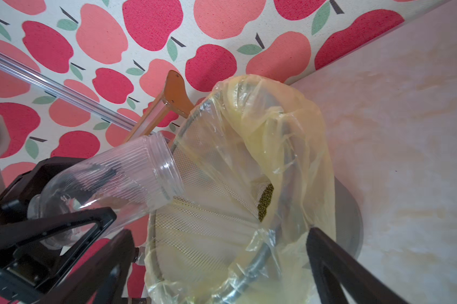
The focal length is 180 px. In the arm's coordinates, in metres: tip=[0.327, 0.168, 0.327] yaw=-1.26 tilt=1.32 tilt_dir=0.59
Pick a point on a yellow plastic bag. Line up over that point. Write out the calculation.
Yellow plastic bag: pixel (251, 139)
Spot straight below the gripper: (277, 256)
Error right in the image ≈ -0.006 m
Error up in the image ≈ 0.102 m
Image right, in the arm's axes = (cos(yaw), sin(yaw)) = (cos(-1.26), sin(-1.26)) = (0.306, -0.952)
Image up, in the arm's axes = (-sin(yaw), cos(yaw)) = (0.952, 0.306)
Move = error right × image right + error up × image up = -0.006 × (0.306, -0.952) + 0.102 × (0.952, 0.306) = (0.095, 0.037) m
Target = tip + move = (0.327, 0.168) + (0.095, 0.037) = (0.422, 0.205) m
Distance to move = √(0.095² + 0.037²) = 0.102 m
Lined up already (within 0.02 m)? 0.102 ≥ 0.02, so no
